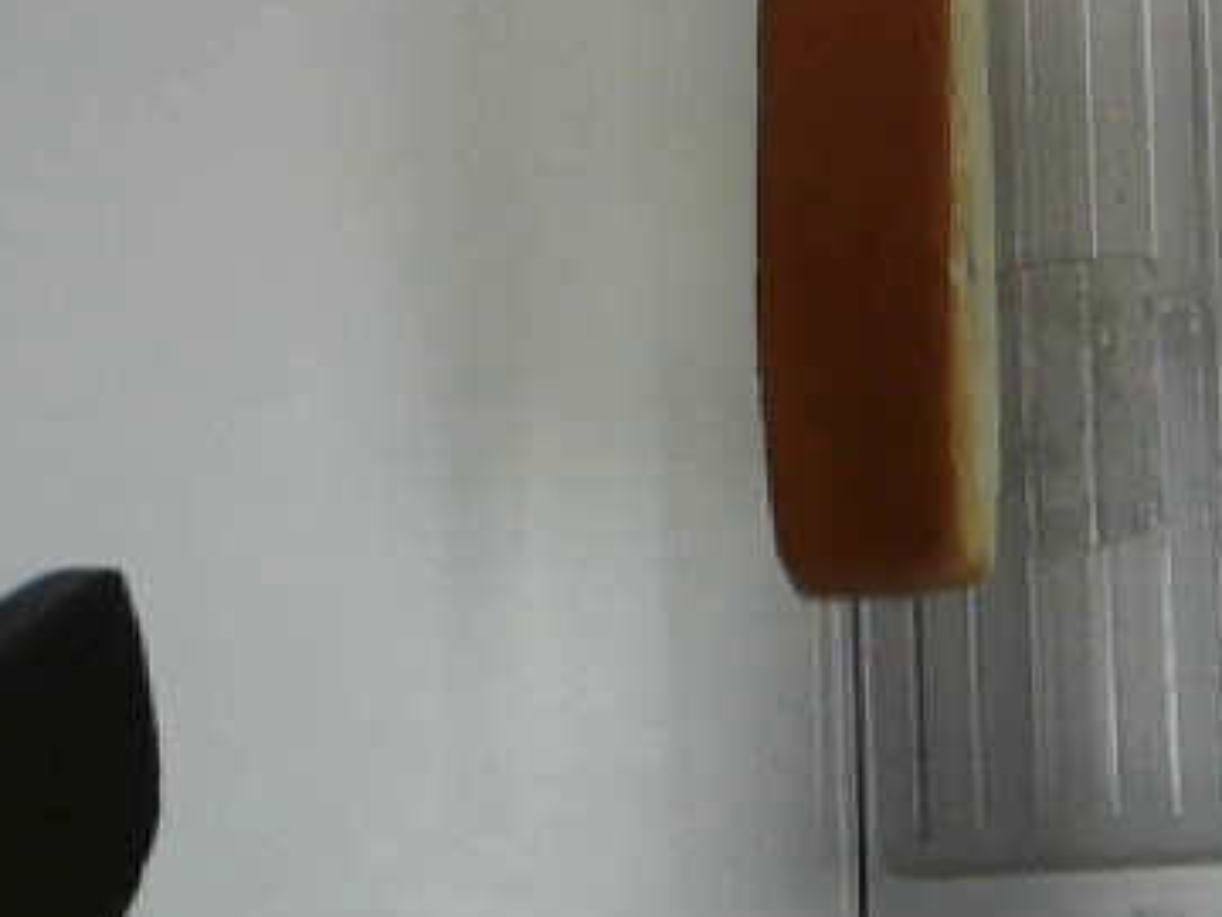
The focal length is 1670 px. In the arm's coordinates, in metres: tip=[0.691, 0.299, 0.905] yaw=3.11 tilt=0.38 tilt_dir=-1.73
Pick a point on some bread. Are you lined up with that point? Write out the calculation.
Bread: pixel (874, 93)
Where the gripper would land: (788, 555)
Error right in the picture ≈ 0.008 m
Error up in the picture ≈ 0.046 m
Picture right, in the arm's axes = (cos(yaw), sin(yaw)) = (cos(3.11), sin(3.11)) = (-1.000, 0.032)
Picture up, in the arm's axes = (-sin(yaw), cos(yaw)) = (-0.032, -1.000)
Move = error right × picture right + error up × picture up = 0.008 × (-1.000, 0.032) + 0.046 × (-0.032, -1.000) = (-0.009, -0.046) m
Target = tip + move = (0.691, 0.299) + (-0.009, -0.046) = (0.682, 0.253) m
Distance to move = √((-0.009)² + (-0.046)²) = 0.047 m
Lined up (within 0.02 m)? 0.047 ≥ 0.02, so no
